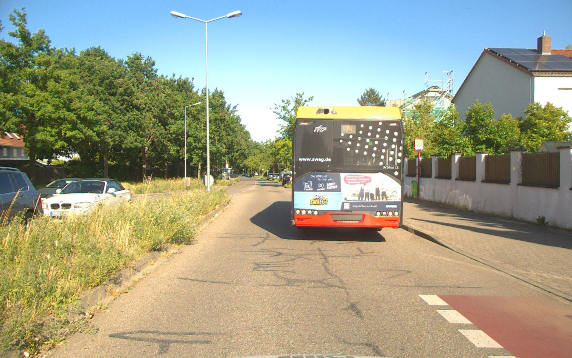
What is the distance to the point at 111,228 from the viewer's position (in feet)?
27.7

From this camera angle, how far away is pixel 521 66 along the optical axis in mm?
24295

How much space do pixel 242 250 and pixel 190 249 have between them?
1.05 meters

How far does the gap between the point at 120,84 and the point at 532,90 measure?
38387mm

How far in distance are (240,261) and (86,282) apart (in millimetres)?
3248

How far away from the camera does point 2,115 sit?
86.3 feet

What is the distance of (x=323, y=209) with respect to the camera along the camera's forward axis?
1063 cm

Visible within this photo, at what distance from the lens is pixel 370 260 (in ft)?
29.0

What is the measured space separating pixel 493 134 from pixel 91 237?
667 inches

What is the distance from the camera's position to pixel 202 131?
55154 mm

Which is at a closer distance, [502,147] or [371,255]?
[371,255]

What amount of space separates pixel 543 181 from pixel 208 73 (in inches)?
607

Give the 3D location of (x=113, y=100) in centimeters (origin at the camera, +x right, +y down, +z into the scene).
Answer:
(-1764, -720, 4789)

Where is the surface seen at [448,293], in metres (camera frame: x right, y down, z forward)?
(2.10, 1.49, 6.40)

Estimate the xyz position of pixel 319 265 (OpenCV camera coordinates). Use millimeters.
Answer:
(500, 1469, 8316)

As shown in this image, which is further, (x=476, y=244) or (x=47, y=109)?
(x=47, y=109)

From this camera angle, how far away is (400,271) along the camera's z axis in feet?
26.2

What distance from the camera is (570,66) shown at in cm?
2398

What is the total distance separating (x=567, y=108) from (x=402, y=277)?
20586 mm

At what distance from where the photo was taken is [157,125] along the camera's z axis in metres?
59.7

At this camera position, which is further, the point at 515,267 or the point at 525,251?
the point at 525,251

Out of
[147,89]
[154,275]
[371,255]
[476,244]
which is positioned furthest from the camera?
[147,89]

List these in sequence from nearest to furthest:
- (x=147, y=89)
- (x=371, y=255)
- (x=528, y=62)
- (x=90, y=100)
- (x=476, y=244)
(x=371, y=255)
(x=476, y=244)
(x=528, y=62)
(x=90, y=100)
(x=147, y=89)
